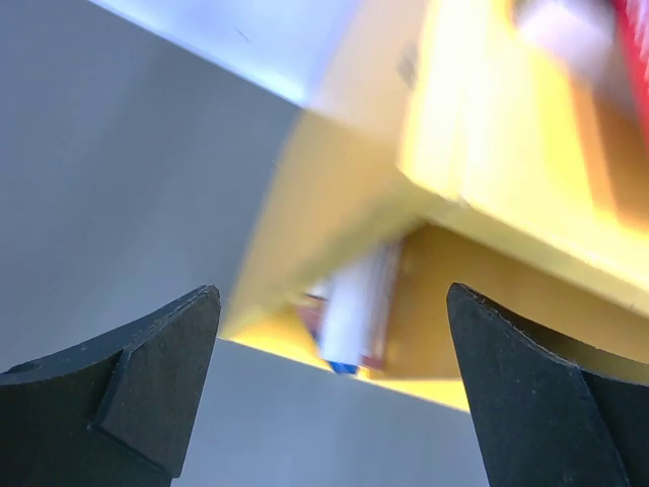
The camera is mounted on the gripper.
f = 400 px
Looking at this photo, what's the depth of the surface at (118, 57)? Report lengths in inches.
It's about 17.4 in away.
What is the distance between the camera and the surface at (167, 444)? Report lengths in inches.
Its depth is about 4.1 in.
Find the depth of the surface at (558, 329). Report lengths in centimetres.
22.6 cm.
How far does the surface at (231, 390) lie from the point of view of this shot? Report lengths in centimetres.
37.4 cm or so.
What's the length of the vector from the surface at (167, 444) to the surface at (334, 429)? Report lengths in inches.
Around 12.7 in, point to point.
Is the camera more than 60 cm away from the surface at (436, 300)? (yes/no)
No
